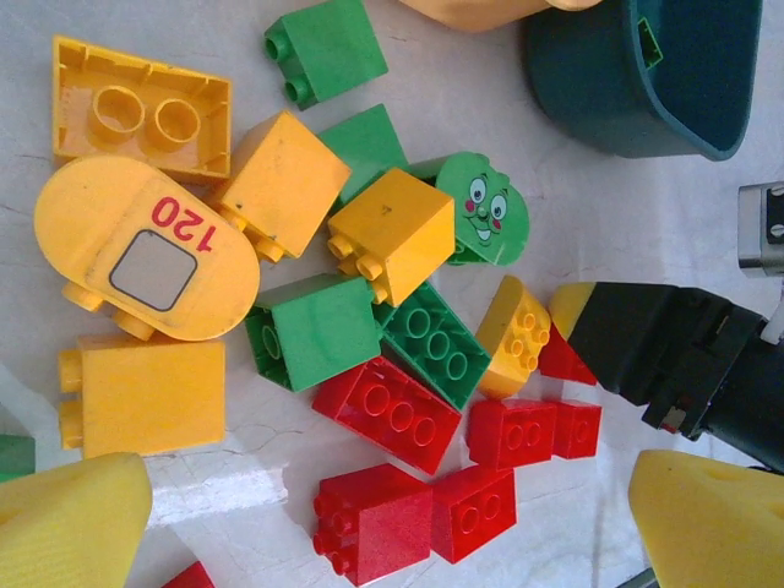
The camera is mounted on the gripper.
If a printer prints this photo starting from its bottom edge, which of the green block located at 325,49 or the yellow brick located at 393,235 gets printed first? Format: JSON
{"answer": "the yellow brick"}
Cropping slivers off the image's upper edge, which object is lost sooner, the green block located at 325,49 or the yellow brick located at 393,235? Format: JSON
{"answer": "the green block"}
